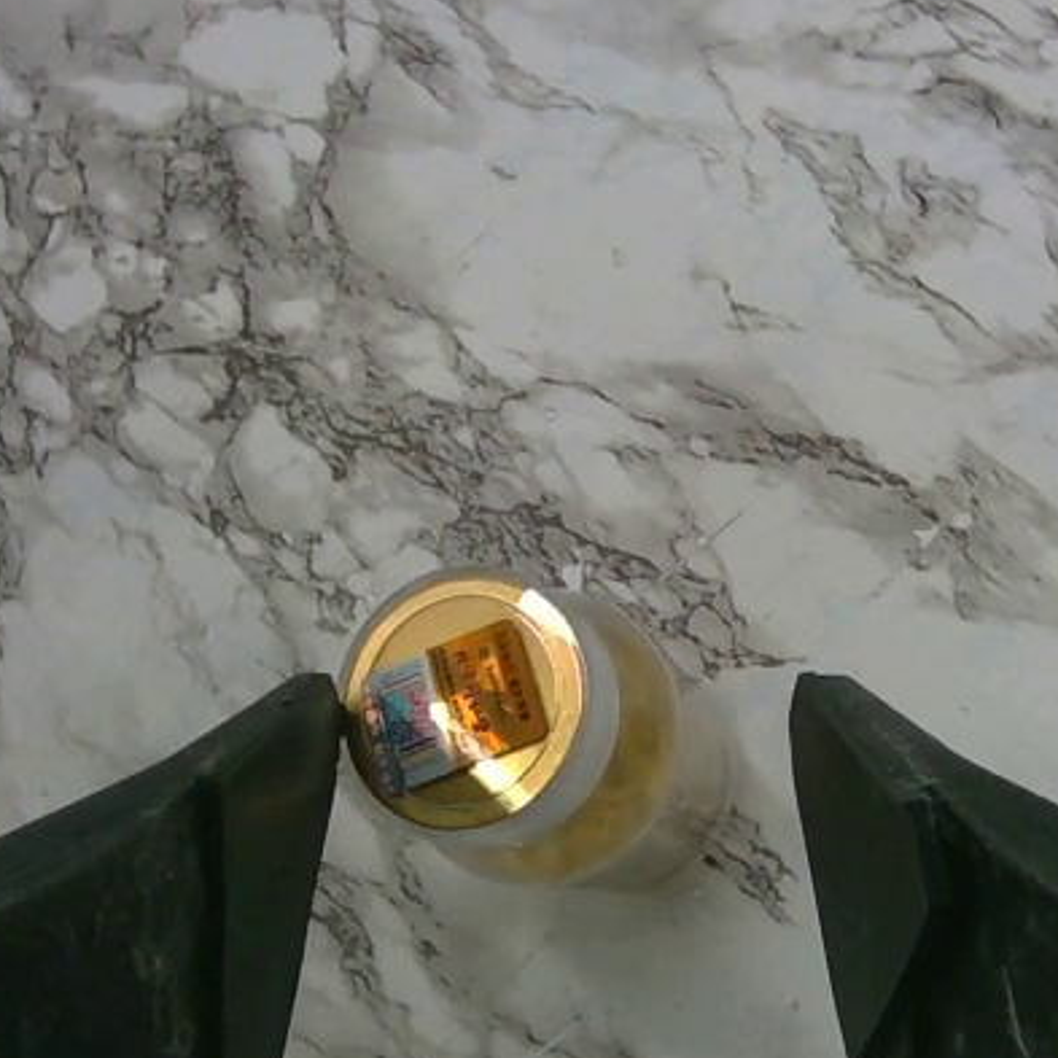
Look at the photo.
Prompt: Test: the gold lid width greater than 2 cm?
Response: yes

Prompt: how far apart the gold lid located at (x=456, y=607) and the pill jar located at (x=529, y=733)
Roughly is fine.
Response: The gold lid located at (x=456, y=607) and the pill jar located at (x=529, y=733) are 2 cm apart.

